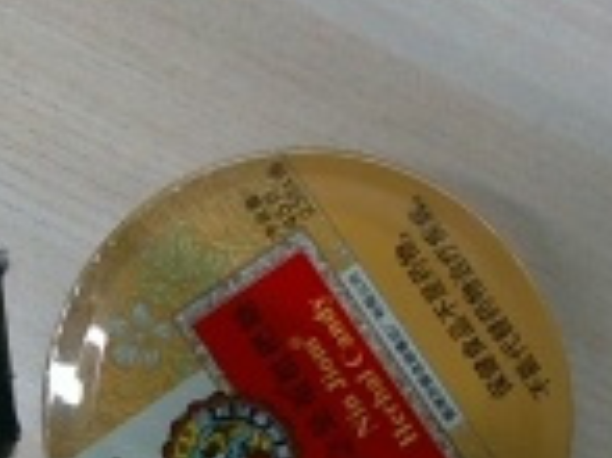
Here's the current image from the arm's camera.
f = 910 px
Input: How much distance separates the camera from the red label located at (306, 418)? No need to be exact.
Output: about 12 centimeters
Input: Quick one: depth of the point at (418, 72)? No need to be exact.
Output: about 15 centimeters
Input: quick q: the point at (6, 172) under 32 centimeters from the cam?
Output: yes
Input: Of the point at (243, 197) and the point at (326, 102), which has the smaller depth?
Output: the point at (243, 197)
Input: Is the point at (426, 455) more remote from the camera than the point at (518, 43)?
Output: no
